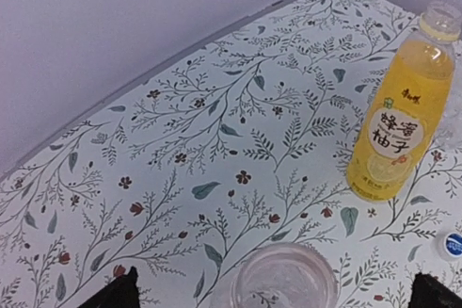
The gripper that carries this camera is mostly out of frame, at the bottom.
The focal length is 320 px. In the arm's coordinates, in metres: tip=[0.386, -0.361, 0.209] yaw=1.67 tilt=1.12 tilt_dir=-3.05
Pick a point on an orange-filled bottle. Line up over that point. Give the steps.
Orange-filled bottle: pixel (405, 112)
Going straight down, the gripper lands at: (274, 296)
Gap right in the picture ~ 0.101 m
Gap up in the picture ~ 0.141 m
Picture right, in the arm's axes = (cos(yaw), sin(yaw)) = (cos(1.67), sin(1.67)) = (-0.099, 0.995)
Picture up, in the arm's axes = (-sin(yaw), cos(yaw)) = (-0.995, -0.099)
Move = gap right * picture right + gap up * picture up = 0.101 * (-0.099, 0.995) + 0.141 * (-0.995, -0.099) = (-0.150, 0.087) m
Target = tip + move = (0.386, -0.361) + (-0.150, 0.087) = (0.236, -0.274) m
Distance to move = sqrt((-0.150)**2 + 0.087**2) = 0.173 m
Already lined up (within 0.02 m)? 0.173 >= 0.02, so no
